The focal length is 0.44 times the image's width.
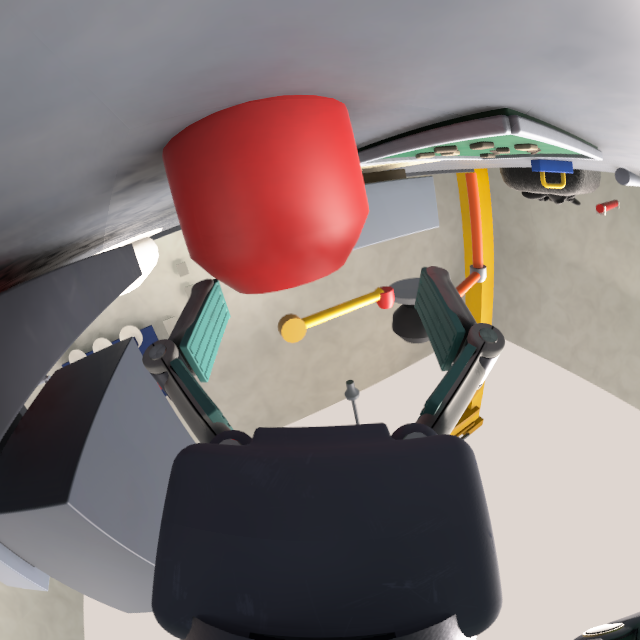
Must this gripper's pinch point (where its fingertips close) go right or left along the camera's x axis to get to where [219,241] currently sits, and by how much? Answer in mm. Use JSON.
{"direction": "left", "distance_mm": 32}

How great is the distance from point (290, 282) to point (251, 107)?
0.06 meters

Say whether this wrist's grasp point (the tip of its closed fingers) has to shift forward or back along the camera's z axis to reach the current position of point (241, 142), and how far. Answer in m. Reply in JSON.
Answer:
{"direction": "back", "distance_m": 0.067}

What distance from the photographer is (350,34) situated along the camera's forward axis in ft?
0.12

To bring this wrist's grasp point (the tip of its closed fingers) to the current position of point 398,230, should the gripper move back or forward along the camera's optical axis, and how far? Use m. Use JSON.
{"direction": "forward", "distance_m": 0.189}

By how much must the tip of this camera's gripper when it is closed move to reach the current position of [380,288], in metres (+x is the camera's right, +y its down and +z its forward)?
(0.092, -0.034, 0.285)

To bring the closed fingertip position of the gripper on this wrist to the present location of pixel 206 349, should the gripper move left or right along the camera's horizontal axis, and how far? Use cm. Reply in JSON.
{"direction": "left", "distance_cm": 4.8}

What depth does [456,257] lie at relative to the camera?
191.90 inches

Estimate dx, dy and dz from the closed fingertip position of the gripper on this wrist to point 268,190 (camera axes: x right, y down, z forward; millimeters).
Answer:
(-15, -24, -60)

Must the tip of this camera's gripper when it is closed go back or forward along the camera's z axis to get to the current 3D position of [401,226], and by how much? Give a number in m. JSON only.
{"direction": "forward", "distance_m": 0.189}

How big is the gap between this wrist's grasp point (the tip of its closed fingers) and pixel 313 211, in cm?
5.7

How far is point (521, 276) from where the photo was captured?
428.6 cm

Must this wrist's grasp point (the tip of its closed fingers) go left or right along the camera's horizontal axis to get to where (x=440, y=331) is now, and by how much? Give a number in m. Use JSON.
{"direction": "right", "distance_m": 0.049}

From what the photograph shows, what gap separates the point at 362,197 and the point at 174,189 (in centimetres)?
6.9

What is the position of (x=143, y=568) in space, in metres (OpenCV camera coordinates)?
(-0.146, 0.206, 0.135)

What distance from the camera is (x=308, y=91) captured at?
66 millimetres

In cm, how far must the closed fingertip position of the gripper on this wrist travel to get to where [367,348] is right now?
464.0

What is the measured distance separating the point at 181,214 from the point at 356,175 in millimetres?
65

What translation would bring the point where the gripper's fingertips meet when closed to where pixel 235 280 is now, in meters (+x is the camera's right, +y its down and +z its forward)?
(-0.031, 0.000, -0.037)

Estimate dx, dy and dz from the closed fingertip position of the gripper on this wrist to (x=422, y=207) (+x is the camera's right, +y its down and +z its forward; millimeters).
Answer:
(132, -131, 192)
